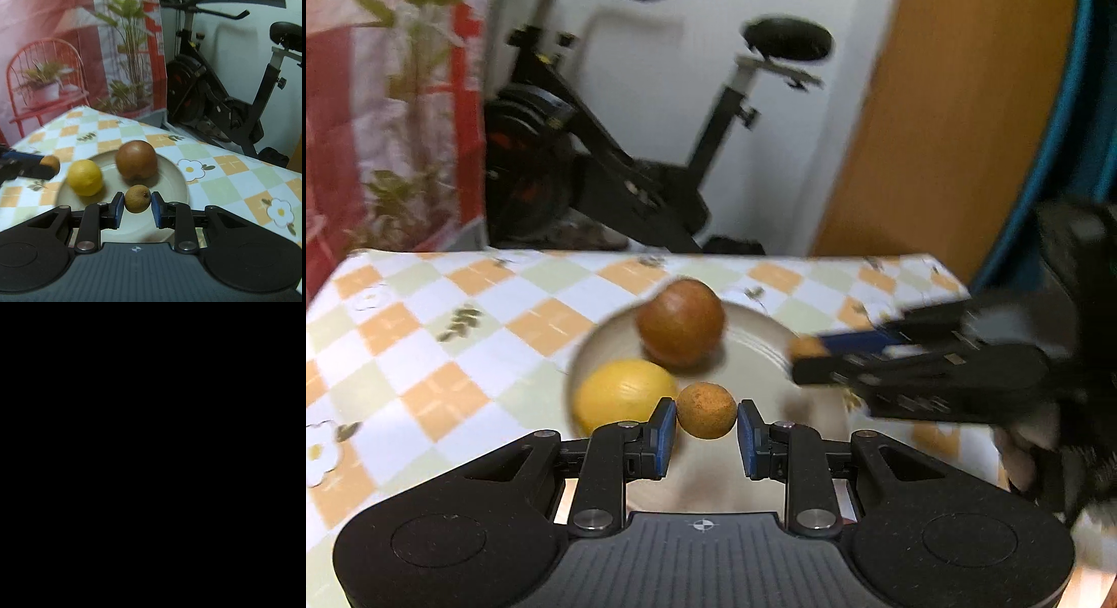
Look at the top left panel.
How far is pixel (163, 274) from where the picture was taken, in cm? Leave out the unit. 4.3
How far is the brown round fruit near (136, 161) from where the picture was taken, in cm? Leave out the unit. 24.3
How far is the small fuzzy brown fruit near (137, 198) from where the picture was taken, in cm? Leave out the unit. 12.7
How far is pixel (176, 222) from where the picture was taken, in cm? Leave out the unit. 7.8
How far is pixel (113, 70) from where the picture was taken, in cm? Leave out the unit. 85.3
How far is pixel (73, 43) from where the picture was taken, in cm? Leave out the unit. 66.4
